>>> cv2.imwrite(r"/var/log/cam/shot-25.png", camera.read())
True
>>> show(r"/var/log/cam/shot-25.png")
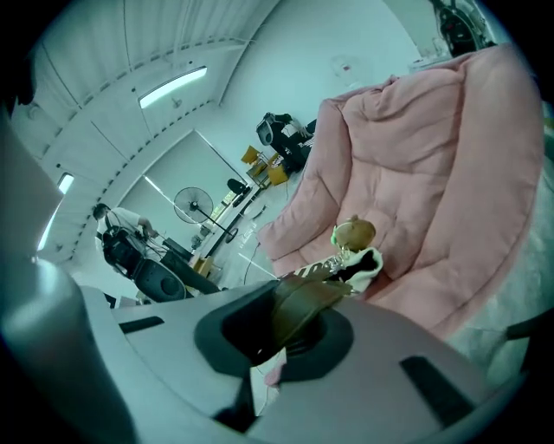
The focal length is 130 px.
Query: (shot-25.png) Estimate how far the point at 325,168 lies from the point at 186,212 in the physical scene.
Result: Around 271.4 cm
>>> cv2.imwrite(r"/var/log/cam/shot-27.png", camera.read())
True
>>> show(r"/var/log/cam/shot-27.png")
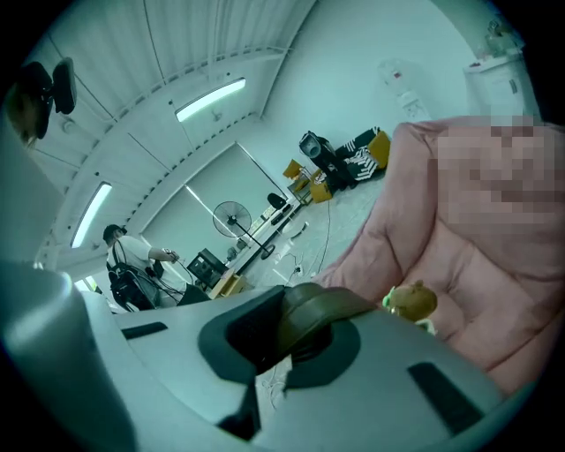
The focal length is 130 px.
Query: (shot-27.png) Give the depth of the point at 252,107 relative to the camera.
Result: Around 277.3 cm
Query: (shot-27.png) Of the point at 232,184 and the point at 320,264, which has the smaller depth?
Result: The point at 320,264
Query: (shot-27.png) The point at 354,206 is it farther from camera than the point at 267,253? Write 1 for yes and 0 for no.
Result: 0
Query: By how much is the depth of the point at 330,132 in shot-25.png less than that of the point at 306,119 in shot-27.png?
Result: 194.2 cm
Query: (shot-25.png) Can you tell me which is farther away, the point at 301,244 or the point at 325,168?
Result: The point at 301,244
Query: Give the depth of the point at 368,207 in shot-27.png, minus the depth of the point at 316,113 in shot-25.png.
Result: -49.9 cm
